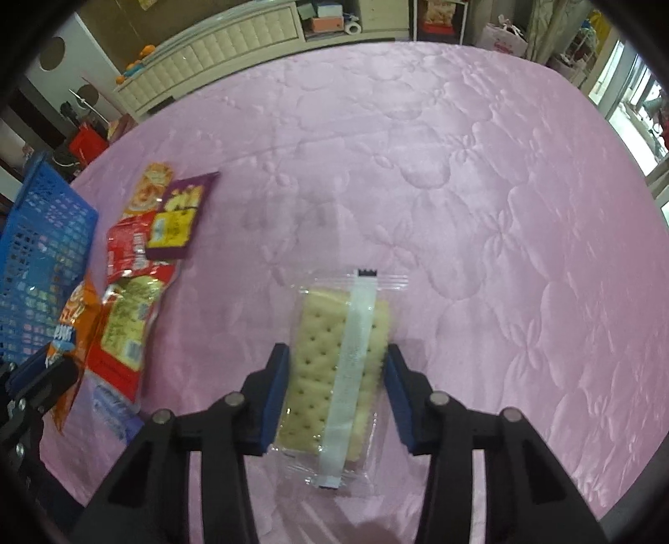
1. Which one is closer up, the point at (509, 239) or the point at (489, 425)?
the point at (489, 425)
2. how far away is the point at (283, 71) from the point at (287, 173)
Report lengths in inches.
~7.2 inches
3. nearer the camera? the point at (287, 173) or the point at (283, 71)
the point at (287, 173)
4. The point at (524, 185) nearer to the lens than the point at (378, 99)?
yes
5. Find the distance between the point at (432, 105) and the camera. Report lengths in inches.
~6.8 inches
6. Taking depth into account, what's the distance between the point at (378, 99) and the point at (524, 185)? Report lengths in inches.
~5.6 inches
